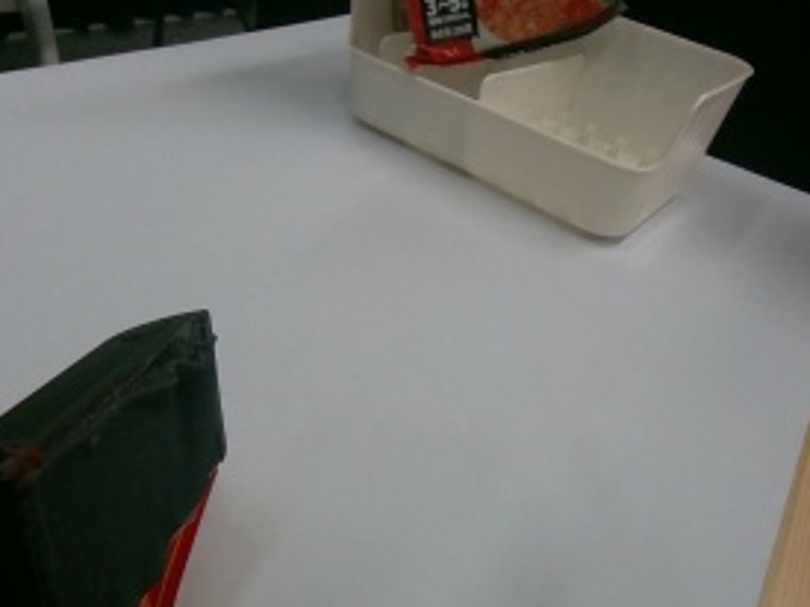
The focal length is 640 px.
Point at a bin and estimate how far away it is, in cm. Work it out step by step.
Position in the image: (549, 104)
Opposite edges: (353, 42), (699, 157)
Size in the image = √((699 - 353)² + (157 - 42)²) = 365 px
True size ≈ 23.5 cm
Distance from the camera = focal length · true size / size in the image = 640 · 23.5 / 365 = 41.2 cm
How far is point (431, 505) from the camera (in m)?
0.21
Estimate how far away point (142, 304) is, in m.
0.26
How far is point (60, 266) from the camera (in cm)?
27.0
